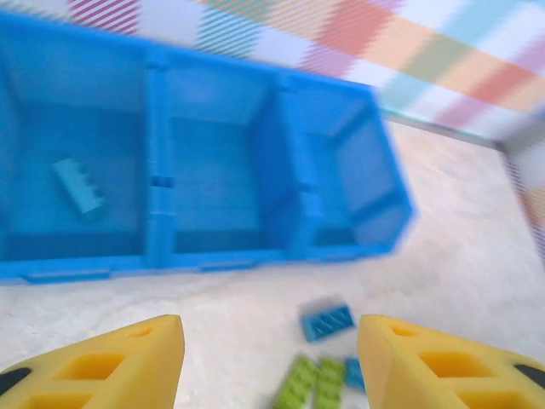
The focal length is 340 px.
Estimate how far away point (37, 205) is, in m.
0.353
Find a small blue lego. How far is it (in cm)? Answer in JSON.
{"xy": [352, 375], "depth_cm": 39.9}
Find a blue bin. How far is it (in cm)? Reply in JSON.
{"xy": [227, 164], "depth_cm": 46.9}
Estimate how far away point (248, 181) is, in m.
0.471
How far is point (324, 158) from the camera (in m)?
0.548
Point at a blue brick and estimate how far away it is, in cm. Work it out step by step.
Location: (322, 324)
Edges: (324, 310), (330, 335)
Size in the image = sqrt((330 - 324)**2 + (335 - 310)**2) = 26 px
Actual size ~ 3.0 cm
Depth = focal length * actual size / size in the image = 340 * 3.0 / 26 = 39.2 cm
